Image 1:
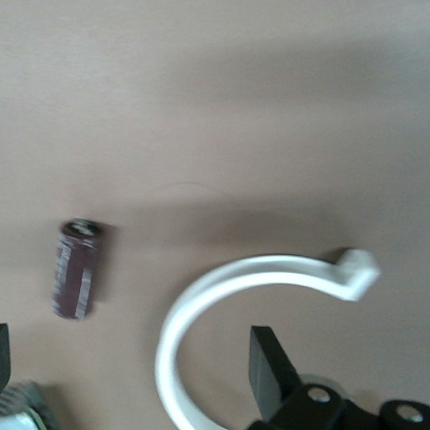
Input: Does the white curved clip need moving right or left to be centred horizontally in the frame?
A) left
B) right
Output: A
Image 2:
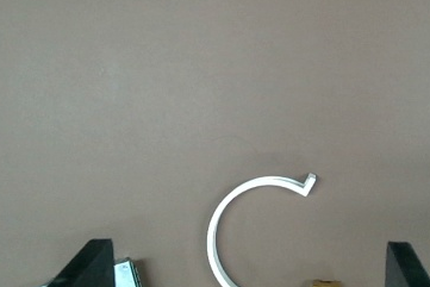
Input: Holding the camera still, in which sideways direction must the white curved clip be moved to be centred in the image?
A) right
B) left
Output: B
